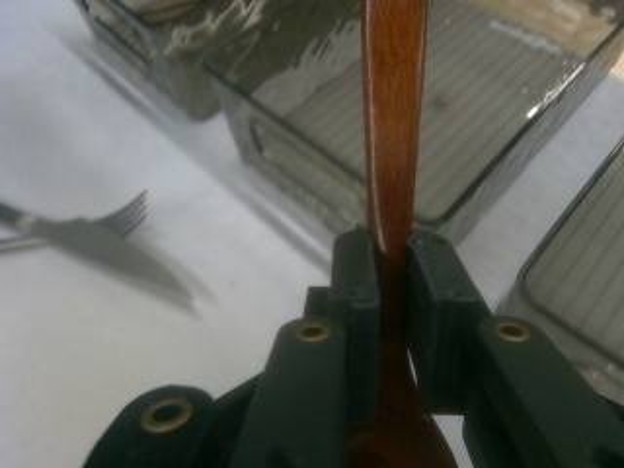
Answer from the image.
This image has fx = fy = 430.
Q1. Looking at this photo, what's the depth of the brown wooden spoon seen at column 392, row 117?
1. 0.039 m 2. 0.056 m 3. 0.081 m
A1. 3

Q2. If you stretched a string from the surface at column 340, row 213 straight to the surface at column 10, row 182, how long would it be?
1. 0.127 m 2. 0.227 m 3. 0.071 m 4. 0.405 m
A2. 2

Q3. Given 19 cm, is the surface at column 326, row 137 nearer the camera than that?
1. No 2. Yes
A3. 1

